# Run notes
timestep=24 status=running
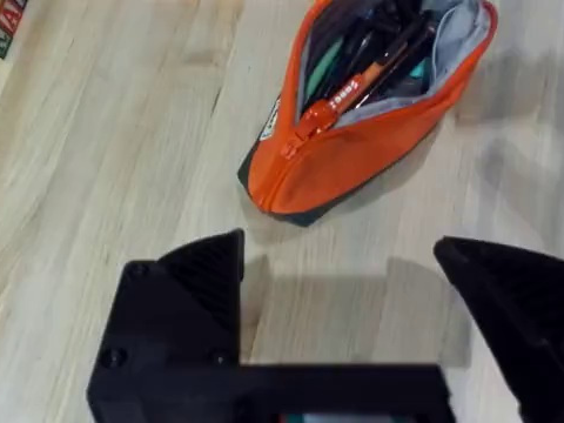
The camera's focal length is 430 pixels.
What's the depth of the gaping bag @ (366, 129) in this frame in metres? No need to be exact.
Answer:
0.30 meters
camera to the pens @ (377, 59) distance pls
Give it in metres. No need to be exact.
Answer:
0.35 meters
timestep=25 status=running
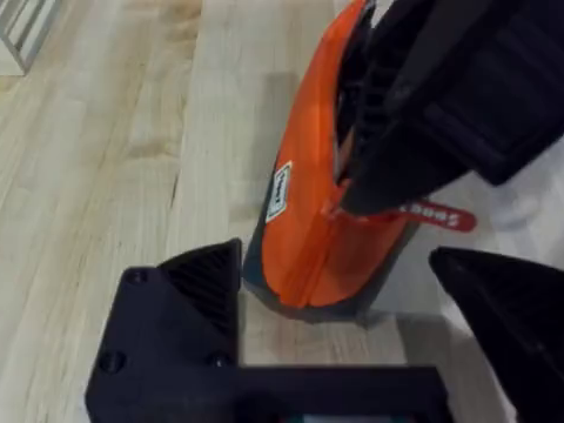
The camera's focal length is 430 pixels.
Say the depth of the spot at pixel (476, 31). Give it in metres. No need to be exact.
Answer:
0.10 meters
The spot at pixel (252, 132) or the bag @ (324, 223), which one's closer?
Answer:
The bag @ (324, 223)
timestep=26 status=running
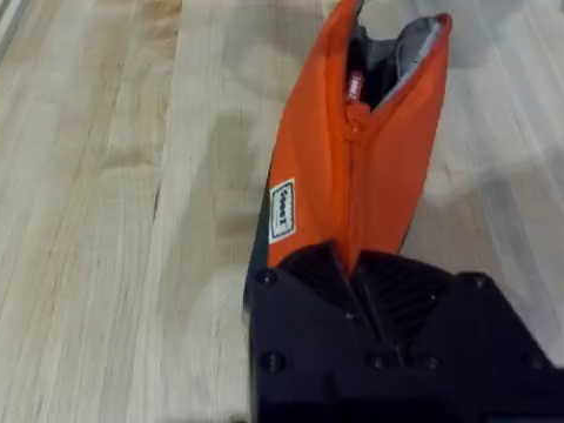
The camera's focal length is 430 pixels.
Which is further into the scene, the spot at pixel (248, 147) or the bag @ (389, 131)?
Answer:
The spot at pixel (248, 147)
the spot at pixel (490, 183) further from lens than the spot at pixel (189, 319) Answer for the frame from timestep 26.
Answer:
Yes
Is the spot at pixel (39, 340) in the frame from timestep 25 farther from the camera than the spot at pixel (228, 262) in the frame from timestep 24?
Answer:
Yes
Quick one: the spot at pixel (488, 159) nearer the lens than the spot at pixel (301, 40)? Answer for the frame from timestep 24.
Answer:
No
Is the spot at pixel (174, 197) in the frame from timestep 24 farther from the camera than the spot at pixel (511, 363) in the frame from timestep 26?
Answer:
Yes
